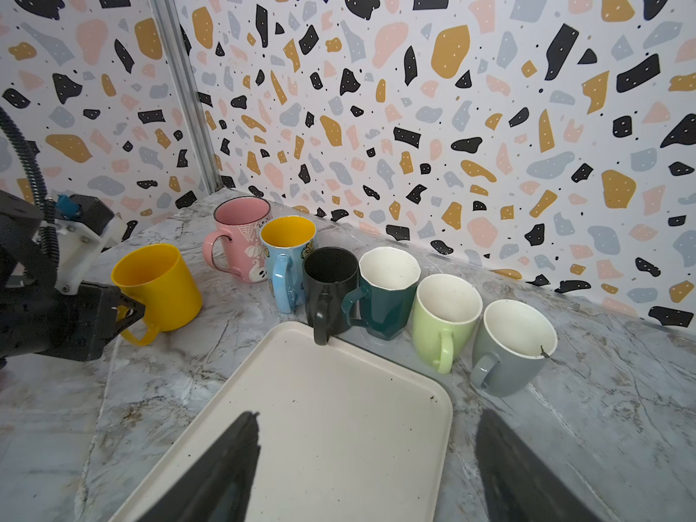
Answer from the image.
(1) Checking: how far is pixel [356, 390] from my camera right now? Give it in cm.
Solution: roughly 38.0 cm
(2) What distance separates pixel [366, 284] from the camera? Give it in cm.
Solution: roughly 37.1 cm
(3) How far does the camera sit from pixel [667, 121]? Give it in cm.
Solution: roughly 36.0 cm
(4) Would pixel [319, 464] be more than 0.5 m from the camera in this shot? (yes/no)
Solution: no
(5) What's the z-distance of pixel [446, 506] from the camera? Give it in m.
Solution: roughly 0.291 m
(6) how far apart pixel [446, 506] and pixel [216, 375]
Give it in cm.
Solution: roughly 30.8 cm
